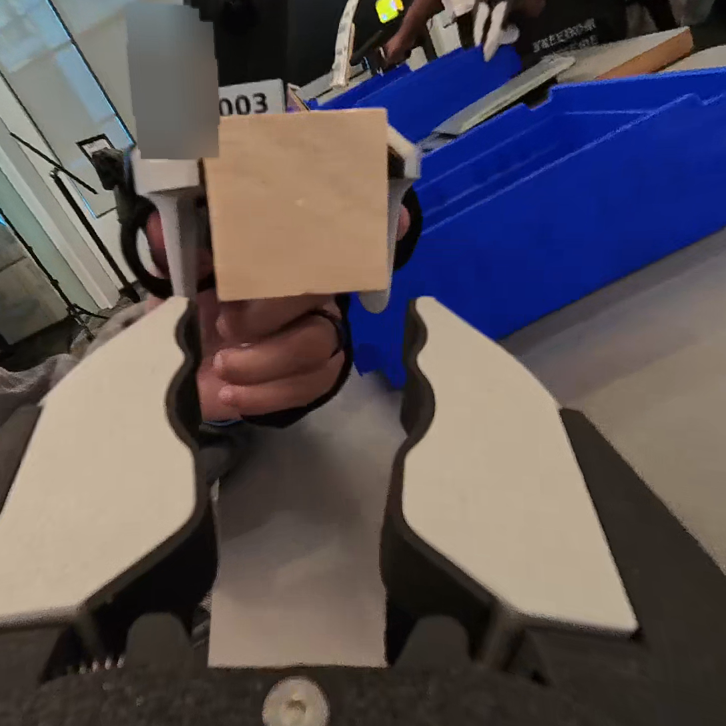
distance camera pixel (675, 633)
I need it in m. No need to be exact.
0.07

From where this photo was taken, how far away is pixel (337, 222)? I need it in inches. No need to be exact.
4

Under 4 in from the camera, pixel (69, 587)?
Yes

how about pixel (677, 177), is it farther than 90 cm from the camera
No

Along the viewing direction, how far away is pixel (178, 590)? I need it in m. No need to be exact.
0.07

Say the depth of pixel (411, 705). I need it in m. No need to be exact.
0.05

